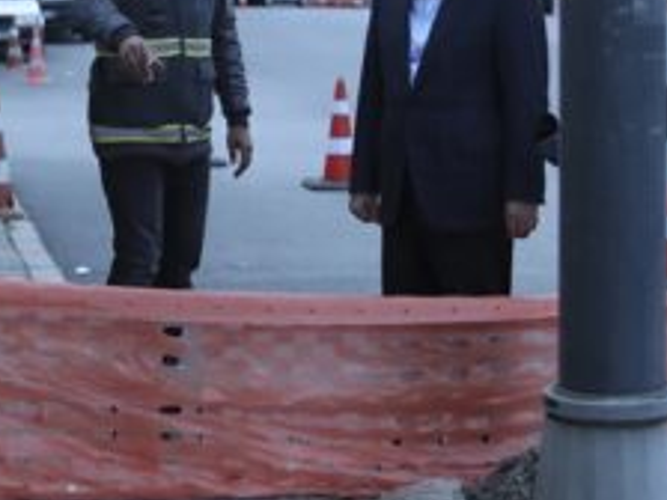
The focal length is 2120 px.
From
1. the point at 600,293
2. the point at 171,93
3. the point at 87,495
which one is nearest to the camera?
the point at 600,293

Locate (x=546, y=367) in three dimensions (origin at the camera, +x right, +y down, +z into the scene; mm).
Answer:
(596, 330, 5995)

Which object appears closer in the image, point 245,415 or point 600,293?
point 600,293

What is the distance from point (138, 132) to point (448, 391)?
1.80 metres

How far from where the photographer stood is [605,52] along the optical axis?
12.4 feet

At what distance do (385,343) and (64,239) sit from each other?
6815 mm

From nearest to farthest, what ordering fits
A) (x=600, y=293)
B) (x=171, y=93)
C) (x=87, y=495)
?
(x=600, y=293), (x=87, y=495), (x=171, y=93)

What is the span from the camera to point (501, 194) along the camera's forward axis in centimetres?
634

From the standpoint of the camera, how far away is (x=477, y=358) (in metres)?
5.97

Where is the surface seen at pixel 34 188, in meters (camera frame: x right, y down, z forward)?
(-2.11, -0.43, 14.90)

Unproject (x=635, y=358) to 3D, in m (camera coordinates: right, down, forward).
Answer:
(0.54, 0.20, 3.86)

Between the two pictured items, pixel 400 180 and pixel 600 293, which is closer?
pixel 600 293

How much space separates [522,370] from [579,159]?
86.5 inches

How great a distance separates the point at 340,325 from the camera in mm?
5884

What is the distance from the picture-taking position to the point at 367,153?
21.5 ft

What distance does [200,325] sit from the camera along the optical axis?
583 centimetres

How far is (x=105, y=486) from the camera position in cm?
577

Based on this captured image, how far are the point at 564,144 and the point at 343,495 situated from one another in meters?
2.19

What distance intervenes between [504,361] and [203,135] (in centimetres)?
187

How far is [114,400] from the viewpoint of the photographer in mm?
5809

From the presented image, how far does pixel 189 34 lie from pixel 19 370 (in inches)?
76.9

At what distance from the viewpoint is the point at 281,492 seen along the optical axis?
5.82m
